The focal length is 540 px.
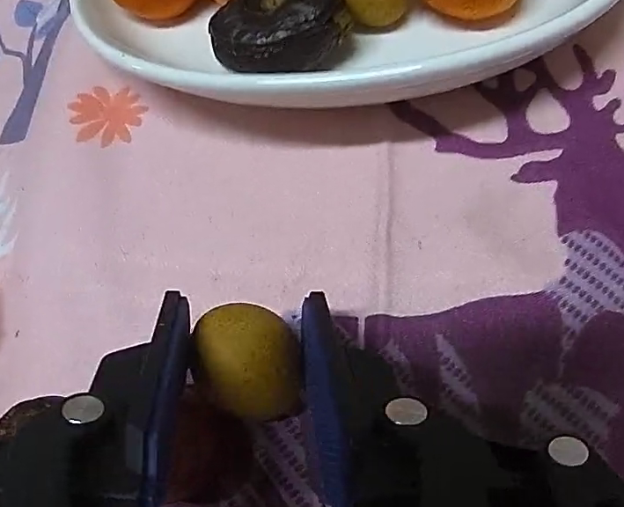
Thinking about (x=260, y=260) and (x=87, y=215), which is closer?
(x=260, y=260)

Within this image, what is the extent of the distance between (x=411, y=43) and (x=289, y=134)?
5.2cm

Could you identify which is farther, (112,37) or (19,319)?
(112,37)

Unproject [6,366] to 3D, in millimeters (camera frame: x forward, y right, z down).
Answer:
(155, -98, 40)

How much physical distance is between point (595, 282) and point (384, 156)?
0.236 feet

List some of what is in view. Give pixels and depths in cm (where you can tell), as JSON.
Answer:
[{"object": "yellow-green fruit", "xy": [246, 361], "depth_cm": 11.2}, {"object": "dark fruit", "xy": [18, 420]}, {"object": "white oval plate", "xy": [551, 8]}]

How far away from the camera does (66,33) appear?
223 millimetres

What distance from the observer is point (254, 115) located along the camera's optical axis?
7.04 inches

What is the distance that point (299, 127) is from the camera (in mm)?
172

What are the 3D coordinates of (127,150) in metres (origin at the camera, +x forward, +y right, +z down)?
(0.184, -0.066, -0.036)

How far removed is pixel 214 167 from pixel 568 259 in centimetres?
11.1

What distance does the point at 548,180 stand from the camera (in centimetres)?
14.3

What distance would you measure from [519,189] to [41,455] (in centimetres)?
13.1

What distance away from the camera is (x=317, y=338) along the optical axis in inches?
4.17

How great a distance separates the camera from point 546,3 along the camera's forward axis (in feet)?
0.54

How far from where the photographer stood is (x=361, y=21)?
0.17m

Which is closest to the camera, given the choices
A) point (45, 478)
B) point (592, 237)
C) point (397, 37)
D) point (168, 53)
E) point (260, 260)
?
point (45, 478)

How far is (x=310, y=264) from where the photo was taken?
0.15m
